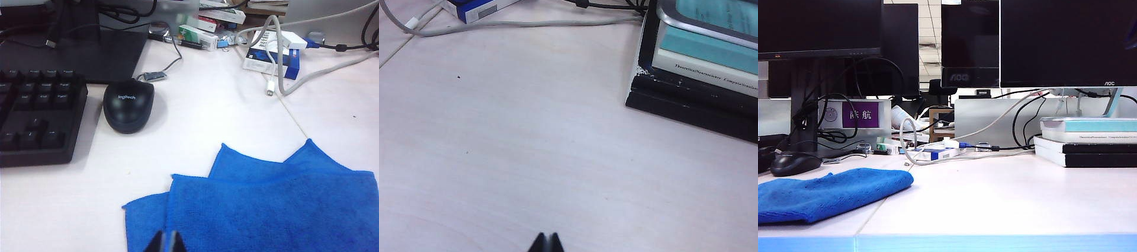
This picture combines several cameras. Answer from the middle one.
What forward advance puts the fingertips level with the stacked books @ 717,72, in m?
0.292 meters along the approach axis.

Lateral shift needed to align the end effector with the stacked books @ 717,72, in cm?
Approximately 18.2 centimeters to the right.

